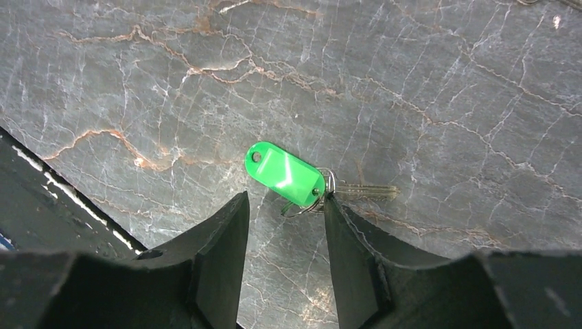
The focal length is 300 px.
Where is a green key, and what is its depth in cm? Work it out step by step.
Pixel: (281, 171)
Endpoints: (247, 153), (322, 195)
Size in the image = sqrt((322 - 247)**2 + (195 - 153)**2) = 86 px
True size ~ 4.8 cm
Distance from the camera = focal length * true size / size in the image = 300 * 4.8 / 86 = 16.7 cm
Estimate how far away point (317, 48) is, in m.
0.162
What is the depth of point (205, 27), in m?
0.175
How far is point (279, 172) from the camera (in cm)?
16.1
